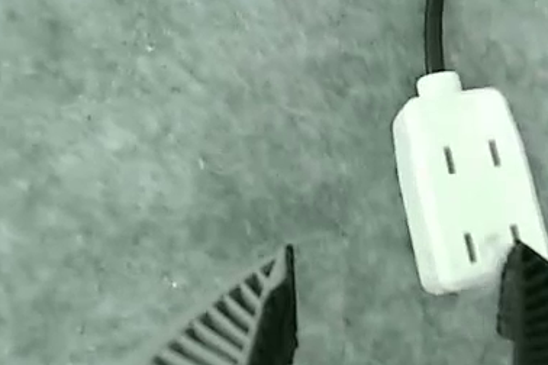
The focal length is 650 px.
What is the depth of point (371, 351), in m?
0.17
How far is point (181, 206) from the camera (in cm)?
16.8
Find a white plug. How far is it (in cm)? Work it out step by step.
Pixel: (463, 165)
Edges: (442, 73), (489, 283)
Span in the image = √((489 - 442)² + (283 - 73)²) = 215 px
True span ≈ 5.6 cm
Distance = focal length · true span / span in the image = 650 · 5.6 / 215 = 16.9 cm
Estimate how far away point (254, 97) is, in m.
0.18
